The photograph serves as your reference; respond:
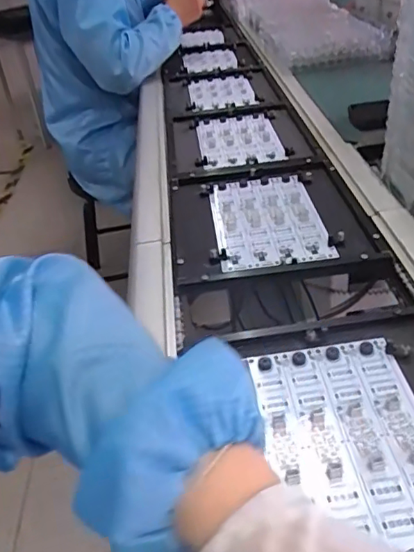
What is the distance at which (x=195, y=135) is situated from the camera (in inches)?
36.79

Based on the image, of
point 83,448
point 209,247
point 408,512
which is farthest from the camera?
point 209,247

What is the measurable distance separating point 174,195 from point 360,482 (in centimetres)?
48.6

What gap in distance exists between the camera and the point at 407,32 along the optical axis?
0.605m

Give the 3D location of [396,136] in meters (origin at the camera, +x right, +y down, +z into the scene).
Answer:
(0.250, -0.183, 0.676)

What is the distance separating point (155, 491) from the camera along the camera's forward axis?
0.230 meters

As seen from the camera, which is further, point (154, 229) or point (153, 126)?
point (153, 126)

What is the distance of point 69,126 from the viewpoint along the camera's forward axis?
1402 mm

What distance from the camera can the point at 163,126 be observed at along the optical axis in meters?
0.992

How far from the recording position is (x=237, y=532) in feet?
0.716

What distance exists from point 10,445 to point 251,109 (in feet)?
2.715

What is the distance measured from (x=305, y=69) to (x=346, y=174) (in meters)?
0.535

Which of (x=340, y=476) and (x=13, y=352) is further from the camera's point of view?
(x=340, y=476)

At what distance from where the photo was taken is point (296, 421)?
412 millimetres

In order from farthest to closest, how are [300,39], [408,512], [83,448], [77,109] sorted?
[77,109], [300,39], [408,512], [83,448]

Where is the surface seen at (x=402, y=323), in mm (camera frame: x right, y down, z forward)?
(182, 44, 482)

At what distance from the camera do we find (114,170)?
1.446m

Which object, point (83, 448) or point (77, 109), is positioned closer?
point (83, 448)

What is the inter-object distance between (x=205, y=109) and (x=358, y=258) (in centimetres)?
60.9

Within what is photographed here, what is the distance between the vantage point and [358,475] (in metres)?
0.369

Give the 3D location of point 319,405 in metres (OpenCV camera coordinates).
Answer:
(0.090, 0.104, 0.422)

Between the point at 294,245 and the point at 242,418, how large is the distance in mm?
377

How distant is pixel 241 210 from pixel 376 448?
0.385 metres
